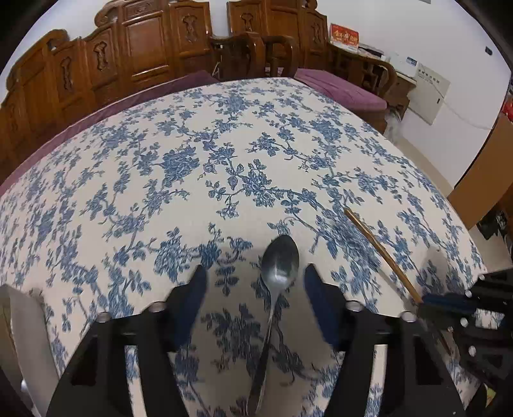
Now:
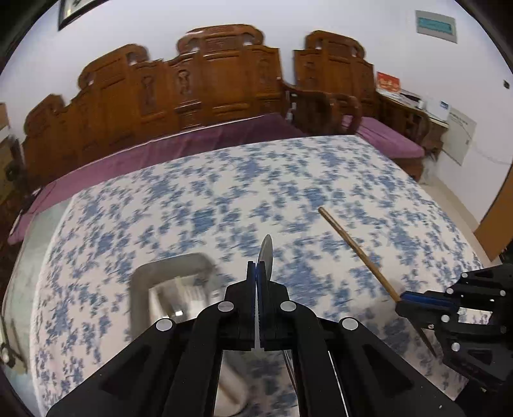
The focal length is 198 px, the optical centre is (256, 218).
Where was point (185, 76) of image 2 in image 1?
[102, 49]
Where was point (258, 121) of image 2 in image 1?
[180, 81]
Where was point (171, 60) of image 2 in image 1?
[89, 36]
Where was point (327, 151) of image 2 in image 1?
[235, 96]
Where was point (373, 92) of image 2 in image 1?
[325, 44]
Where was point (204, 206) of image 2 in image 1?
[53, 204]
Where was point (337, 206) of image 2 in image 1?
[215, 172]
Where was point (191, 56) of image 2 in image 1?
[110, 27]
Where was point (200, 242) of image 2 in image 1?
[38, 256]
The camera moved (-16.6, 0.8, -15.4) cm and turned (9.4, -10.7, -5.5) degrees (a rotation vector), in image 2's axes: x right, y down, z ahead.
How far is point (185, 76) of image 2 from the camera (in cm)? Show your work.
In image 1: (102, 49)
Lens distortion: too large to triangulate
Depth by eye ≈ 87.0 cm
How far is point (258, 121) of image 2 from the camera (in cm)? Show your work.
In image 1: (180, 81)
Lens distortion: too large to triangulate
Depth by eye ≈ 101.4 cm
